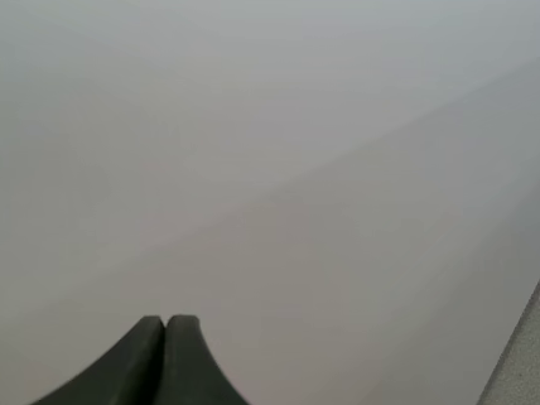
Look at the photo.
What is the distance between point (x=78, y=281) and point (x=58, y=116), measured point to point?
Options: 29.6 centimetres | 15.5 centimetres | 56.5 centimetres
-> 15.5 centimetres
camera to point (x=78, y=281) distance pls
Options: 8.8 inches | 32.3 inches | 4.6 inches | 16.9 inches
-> 16.9 inches
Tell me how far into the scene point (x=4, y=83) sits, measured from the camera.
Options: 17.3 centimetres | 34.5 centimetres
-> 34.5 centimetres
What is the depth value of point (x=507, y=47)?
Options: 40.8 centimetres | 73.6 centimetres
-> 40.8 centimetres
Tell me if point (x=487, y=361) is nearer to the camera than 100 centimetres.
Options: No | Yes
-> Yes
